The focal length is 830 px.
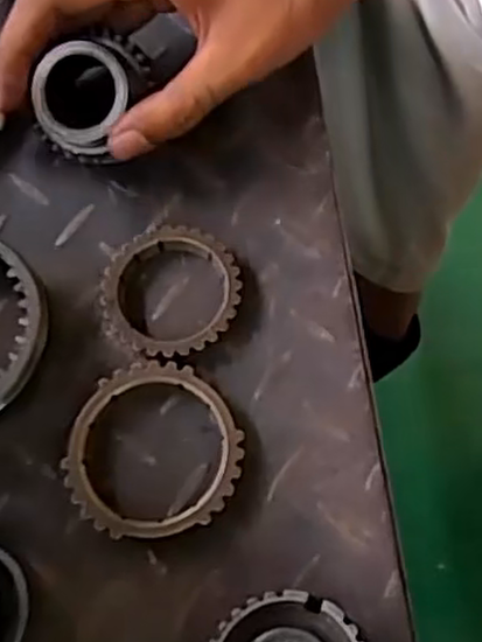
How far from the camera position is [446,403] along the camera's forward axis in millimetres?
1013

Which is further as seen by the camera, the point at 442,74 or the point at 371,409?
the point at 442,74

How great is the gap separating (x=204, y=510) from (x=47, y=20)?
19.3 cm

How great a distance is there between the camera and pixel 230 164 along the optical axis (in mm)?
371

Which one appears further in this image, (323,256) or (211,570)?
(323,256)

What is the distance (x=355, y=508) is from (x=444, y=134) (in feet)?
1.051

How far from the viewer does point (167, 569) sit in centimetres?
31.8

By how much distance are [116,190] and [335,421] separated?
0.141m

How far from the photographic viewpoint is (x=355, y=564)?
316 millimetres

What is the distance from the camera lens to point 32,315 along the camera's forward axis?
0.334 m

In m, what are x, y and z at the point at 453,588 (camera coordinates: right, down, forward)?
(0.244, 0.304, 0.956)

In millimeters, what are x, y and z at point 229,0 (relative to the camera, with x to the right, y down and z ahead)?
(-4, -125, 315)

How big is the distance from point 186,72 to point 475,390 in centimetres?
77.3

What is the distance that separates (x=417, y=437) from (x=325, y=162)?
2.294 feet

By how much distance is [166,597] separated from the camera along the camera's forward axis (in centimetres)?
31.6

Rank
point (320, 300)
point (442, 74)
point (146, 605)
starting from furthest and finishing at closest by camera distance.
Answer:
point (442, 74)
point (320, 300)
point (146, 605)

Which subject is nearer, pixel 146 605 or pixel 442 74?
pixel 146 605

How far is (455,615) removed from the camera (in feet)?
3.090

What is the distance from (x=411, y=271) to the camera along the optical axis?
0.669 m

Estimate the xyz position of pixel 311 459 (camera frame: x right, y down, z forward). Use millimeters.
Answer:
(28, 54, 328)

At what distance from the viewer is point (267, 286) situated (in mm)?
350

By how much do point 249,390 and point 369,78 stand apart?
27.3 cm

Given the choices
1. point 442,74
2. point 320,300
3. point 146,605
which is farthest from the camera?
point 442,74
